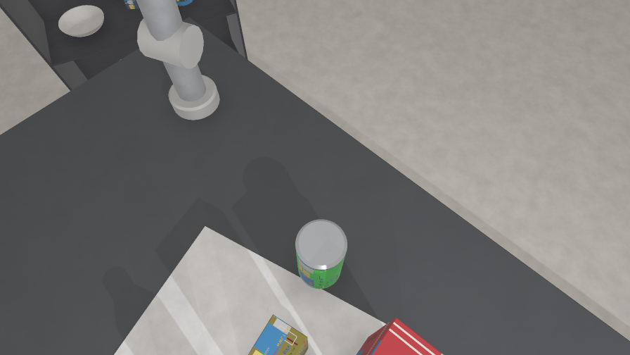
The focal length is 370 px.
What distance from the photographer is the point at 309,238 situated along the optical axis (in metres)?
0.47

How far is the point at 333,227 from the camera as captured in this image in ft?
1.57

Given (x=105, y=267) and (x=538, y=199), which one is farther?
(x=538, y=199)

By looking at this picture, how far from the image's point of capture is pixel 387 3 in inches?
72.11

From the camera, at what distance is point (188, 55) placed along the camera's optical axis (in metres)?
0.59

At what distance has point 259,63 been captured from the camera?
1636 millimetres

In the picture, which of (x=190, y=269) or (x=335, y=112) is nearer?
(x=190, y=269)

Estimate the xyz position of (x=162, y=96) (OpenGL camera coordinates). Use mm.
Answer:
(-302, 160, -737)

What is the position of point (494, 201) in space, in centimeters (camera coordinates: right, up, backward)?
(64.1, -8.7, -133.1)

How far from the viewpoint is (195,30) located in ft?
1.93

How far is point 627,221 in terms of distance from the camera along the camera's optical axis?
4.264 feet

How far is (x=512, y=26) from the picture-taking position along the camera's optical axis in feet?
5.78

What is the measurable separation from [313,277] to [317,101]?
3.699ft

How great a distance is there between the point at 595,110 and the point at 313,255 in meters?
1.61

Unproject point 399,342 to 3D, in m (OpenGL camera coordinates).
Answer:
(0.078, -0.152, -0.345)

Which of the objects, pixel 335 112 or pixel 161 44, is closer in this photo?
pixel 161 44

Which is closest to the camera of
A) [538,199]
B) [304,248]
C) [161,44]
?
[304,248]

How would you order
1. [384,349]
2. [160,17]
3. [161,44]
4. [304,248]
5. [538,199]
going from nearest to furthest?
[384,349] → [304,248] → [160,17] → [161,44] → [538,199]

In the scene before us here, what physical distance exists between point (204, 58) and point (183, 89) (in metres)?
0.16

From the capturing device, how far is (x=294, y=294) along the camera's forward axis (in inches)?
21.98

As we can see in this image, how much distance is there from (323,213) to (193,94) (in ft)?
1.04

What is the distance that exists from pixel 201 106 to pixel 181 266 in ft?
0.94

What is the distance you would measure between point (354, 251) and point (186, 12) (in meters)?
1.14
